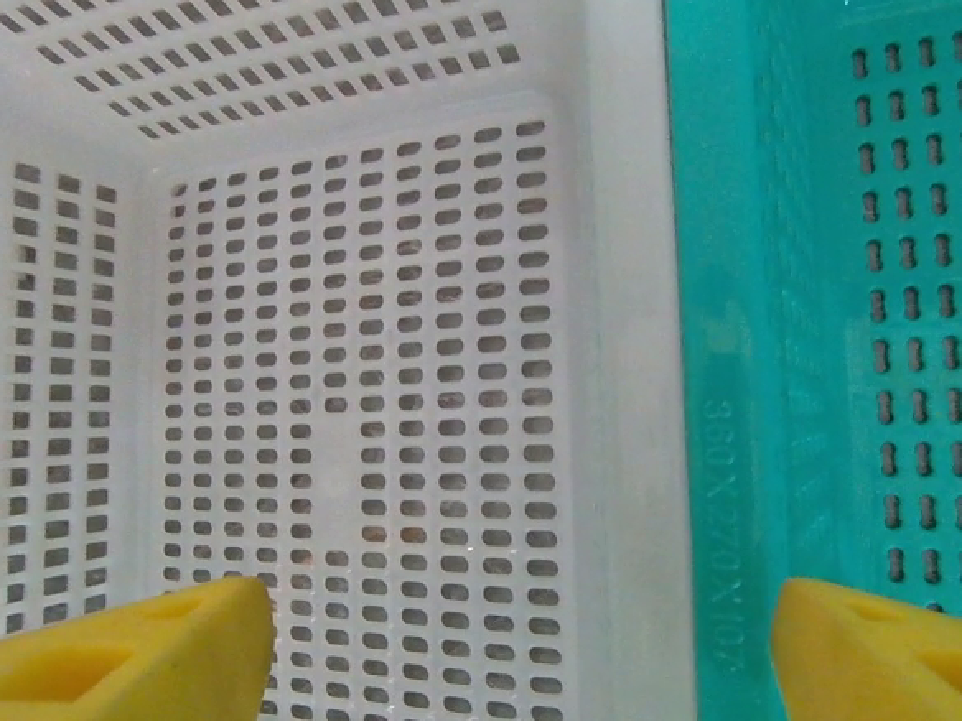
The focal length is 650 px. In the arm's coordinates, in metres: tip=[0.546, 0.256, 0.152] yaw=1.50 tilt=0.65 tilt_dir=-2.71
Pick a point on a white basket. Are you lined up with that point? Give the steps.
White basket: at (333, 326)
Going straight down, the gripper lands at: (650, 513)
Gap right in the picture: about -0.120 m
Gap up in the picture: about 0.067 m
Picture right, in the arm's axes = (cos(yaw), sin(yaw)) = (cos(1.50), sin(1.50)) = (0.071, 0.997)
Picture up, in the arm's axes = (-sin(yaw), cos(yaw)) = (-0.997, 0.071)
Move = gap right * picture right + gap up * picture up = -0.120 * (0.071, 0.997) + 0.067 * (-0.997, 0.071) = (-0.075, -0.115) m
Goal = tip + move = (0.546, 0.256) + (-0.075, -0.115) = (0.471, 0.141) m
Length of the move = sqrt((-0.075)^2 + (-0.115)^2) = 0.137 m
Lined up (within 0.02 m)? 0.137 >= 0.02, so no
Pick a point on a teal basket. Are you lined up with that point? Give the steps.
Teal basket: at (855, 124)
Going straight down, the gripper lands at: (650, 513)
Gap right in the picture: about 0.065 m
Gap up in the picture: about 0.121 m
Picture right, in the arm's axes = (cos(yaw), sin(yaw)) = (cos(1.50), sin(1.50)) = (0.071, 0.997)
Picture up, in the arm's axes = (-sin(yaw), cos(yaw)) = (-0.997, 0.071)
Move = gap right * picture right + gap up * picture up = 0.065 * (0.071, 0.997) + 0.121 * (-0.997, 0.071) = (-0.116, 0.073) m
Goal = tip + move = (0.546, 0.256) + (-0.116, 0.073) = (0.430, 0.329) m
Length of the move = sqrt((-0.116)^2 + 0.073^2) = 0.137 m
Lined up (within 0.02 m)? 0.137 >= 0.02, so no
